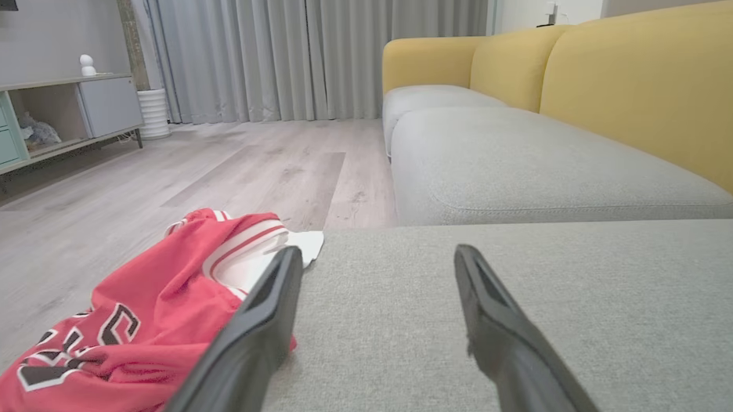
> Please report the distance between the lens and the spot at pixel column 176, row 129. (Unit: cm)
Looks like 341.9 centimeters.
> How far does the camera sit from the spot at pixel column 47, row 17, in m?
It's about 2.382 meters away.
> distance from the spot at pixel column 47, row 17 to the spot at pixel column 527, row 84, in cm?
Straight line: 283.1 centimeters.
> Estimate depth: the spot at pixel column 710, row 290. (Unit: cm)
28.9 centimeters from the camera.
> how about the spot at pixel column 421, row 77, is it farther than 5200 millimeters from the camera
Nope
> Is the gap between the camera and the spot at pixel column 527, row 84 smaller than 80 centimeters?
Nope
